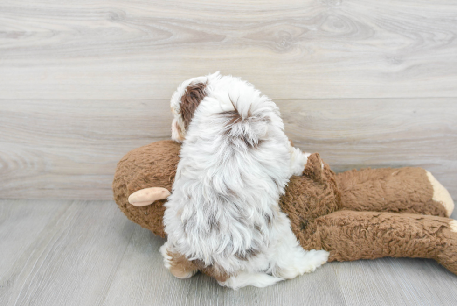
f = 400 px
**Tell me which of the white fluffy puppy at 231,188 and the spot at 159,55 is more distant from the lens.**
It would be the spot at 159,55.

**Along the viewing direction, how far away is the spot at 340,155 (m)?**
I'd say 0.643 m.

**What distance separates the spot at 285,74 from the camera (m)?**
Close to 0.594 m.

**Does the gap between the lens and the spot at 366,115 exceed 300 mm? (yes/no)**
yes

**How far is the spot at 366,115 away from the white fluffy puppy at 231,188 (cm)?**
It's about 28.6 cm.

